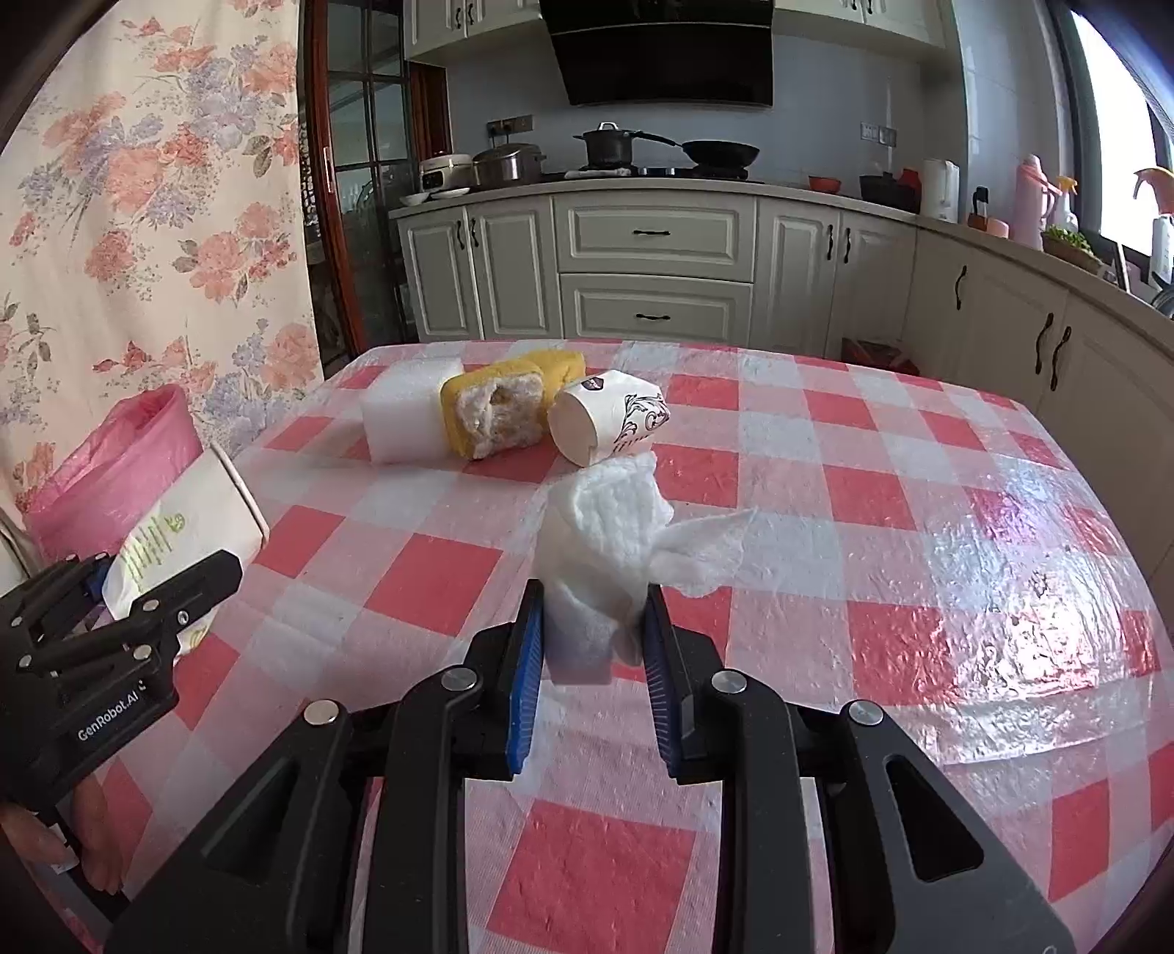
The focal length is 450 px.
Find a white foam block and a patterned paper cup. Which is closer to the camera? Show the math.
White foam block: pixel (404, 419), depth ≈ 27.8 cm
Patterned paper cup: pixel (610, 426), depth ≈ 24.7 cm
Compare the depths: 24.7 < 27.8
Closer: patterned paper cup
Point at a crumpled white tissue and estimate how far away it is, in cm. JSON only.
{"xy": [610, 551], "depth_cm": 11.2}
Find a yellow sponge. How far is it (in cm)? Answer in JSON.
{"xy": [507, 412], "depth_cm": 28.0}
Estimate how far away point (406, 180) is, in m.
1.827
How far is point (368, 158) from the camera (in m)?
1.547
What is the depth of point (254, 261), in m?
0.518
